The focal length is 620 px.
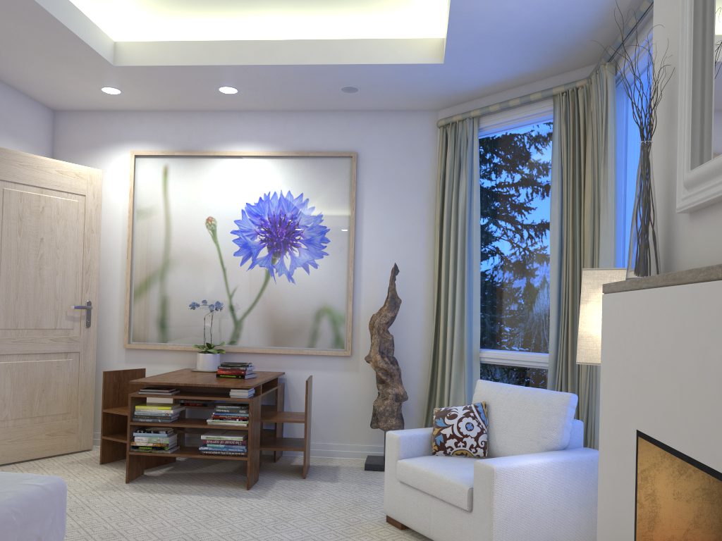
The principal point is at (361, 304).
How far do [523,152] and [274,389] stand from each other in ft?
7.75

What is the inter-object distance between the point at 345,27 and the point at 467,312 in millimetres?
1919

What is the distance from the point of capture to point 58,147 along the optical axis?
185 inches

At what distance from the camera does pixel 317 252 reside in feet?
14.8

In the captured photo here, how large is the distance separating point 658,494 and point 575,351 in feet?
7.25

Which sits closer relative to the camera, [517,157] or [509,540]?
[509,540]

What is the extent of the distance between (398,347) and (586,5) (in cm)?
242

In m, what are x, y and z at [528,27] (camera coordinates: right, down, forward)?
(0.84, -1.39, 3.14)

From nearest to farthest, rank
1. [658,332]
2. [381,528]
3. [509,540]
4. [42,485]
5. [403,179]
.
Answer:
[658,332], [42,485], [509,540], [381,528], [403,179]

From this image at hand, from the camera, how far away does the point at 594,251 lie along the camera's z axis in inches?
134

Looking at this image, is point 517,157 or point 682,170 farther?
point 517,157

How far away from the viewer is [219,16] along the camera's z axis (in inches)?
147

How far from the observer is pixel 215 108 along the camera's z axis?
4.55 metres

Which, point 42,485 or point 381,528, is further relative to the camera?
point 381,528

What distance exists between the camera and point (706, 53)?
4.40ft

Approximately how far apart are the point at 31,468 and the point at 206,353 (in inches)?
50.9

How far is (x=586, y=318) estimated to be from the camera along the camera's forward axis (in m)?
2.06

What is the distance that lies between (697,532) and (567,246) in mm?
2385

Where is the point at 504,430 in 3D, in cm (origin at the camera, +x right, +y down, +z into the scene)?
(68, 60, 296)

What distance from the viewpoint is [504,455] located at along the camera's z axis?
2.94 metres

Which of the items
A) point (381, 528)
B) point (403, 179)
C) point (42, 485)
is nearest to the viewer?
point (42, 485)

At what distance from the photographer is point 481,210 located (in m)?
4.23

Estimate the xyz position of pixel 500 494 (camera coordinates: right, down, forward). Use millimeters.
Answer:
(548, 745, 2444)
